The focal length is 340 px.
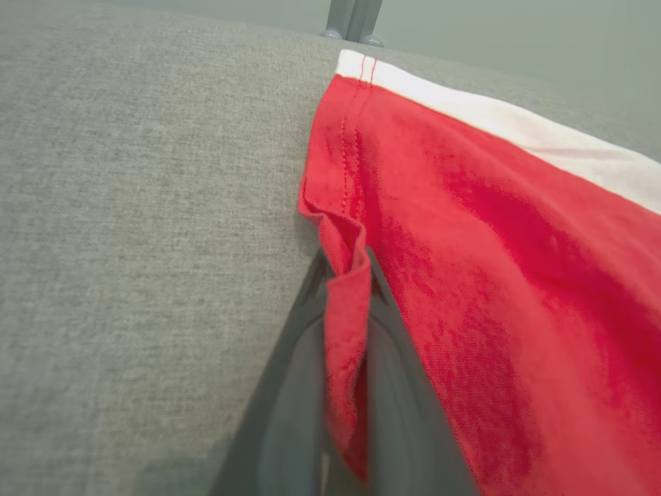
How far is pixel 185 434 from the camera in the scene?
0.076m

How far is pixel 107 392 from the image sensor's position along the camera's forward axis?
7.7 centimetres

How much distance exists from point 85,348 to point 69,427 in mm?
17

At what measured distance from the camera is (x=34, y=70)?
130 mm

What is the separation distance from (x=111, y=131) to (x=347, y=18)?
0.469 metres

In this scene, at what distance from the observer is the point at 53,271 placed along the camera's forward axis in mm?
88

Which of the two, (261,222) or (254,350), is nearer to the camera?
(254,350)

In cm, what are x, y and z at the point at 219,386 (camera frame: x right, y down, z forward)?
(-2.7, 3.4, 8.3)

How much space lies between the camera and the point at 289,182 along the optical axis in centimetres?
12.3

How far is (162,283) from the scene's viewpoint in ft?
0.305

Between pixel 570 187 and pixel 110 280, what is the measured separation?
0.171 metres

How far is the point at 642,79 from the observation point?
1.964 ft

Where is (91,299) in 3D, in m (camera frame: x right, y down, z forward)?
(-0.062, 0.013, 0.087)

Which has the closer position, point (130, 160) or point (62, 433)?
point (62, 433)

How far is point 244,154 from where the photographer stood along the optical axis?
0.413ft

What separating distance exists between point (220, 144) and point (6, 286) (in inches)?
3.04

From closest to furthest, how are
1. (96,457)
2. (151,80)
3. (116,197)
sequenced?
(96,457) < (116,197) < (151,80)

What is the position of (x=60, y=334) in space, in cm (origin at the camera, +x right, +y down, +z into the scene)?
(-6.5, 2.1, 8.1)

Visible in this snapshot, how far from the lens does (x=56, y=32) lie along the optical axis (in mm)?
150

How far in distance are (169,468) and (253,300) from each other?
0.139ft

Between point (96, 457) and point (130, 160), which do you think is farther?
point (130, 160)

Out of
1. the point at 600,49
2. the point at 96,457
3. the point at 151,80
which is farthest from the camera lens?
the point at 600,49

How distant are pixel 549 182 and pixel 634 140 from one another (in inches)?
6.17
